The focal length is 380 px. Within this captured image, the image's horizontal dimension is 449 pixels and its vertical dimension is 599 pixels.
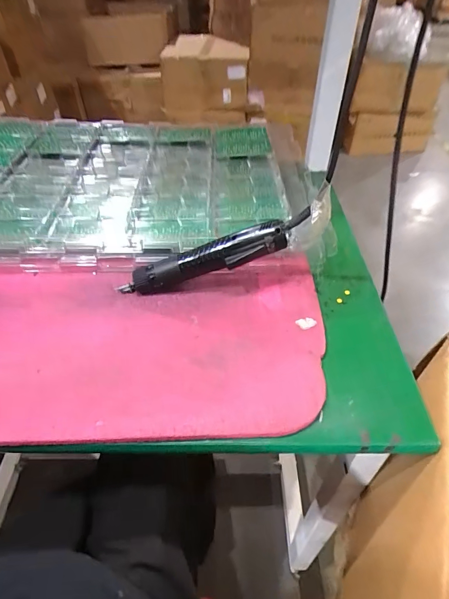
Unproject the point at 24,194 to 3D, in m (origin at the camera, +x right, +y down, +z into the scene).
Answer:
(-0.330, -0.173, 0.632)

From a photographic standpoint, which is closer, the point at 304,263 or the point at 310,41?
the point at 304,263

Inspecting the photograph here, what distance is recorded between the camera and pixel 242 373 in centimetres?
40.8

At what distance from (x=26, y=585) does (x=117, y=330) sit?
0.926 ft

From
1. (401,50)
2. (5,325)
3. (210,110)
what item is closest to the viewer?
(5,325)

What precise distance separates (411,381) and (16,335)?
448 mm

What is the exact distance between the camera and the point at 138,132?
0.79m

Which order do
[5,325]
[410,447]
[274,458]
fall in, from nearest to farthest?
1. [410,447]
2. [5,325]
3. [274,458]

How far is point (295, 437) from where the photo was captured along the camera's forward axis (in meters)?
0.37

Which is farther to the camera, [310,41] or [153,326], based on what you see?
[310,41]

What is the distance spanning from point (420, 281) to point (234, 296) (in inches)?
67.76

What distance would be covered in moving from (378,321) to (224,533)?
0.83 metres

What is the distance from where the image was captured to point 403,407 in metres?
0.39

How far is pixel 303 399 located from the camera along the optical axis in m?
0.39

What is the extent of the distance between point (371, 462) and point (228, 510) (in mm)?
698

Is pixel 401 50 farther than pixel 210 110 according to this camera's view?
No

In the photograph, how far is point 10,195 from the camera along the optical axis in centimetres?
63.0

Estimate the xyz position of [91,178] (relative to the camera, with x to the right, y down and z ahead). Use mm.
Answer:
(-237, -215, 683)

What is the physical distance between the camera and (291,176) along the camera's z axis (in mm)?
640

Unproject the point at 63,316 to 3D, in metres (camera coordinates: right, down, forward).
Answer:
(-0.197, 0.021, 0.470)

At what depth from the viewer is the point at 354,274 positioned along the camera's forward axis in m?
0.54

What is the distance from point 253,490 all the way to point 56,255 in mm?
876

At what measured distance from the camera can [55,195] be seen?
0.63 m
